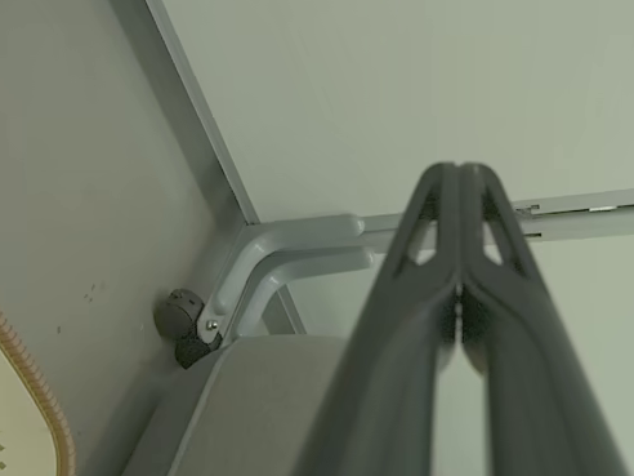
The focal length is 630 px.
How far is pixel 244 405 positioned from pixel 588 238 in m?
0.515

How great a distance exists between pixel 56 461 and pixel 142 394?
1.090 feet

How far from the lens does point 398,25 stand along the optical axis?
72.4 centimetres

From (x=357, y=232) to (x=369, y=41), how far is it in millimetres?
304

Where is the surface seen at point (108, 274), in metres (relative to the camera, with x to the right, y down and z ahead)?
(-0.237, 0.038, 0.804)

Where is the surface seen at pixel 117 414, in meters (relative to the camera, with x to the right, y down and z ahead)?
(-0.222, 0.199, 0.810)

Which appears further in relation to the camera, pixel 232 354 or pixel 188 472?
pixel 232 354

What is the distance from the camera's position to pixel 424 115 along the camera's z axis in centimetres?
80.2

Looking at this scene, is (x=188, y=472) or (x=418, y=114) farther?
(x=418, y=114)

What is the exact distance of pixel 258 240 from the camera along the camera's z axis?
0.975 m

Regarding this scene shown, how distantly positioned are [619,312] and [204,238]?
25.68 inches

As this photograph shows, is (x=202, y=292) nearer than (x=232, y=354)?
No

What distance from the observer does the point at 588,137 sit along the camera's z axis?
76.6cm

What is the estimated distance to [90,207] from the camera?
78.3 cm

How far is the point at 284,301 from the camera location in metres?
1.085

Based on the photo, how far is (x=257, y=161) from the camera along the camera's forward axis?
0.917 m

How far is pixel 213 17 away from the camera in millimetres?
778

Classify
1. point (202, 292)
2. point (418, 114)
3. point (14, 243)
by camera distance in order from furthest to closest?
point (202, 292) → point (418, 114) → point (14, 243)

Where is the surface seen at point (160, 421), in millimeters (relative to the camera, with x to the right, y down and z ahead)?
(-169, 201, 781)

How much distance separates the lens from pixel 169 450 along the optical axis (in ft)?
2.394

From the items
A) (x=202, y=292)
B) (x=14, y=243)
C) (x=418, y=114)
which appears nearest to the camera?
(x=14, y=243)

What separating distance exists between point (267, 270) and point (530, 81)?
1.611 feet

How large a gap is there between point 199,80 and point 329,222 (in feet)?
0.895
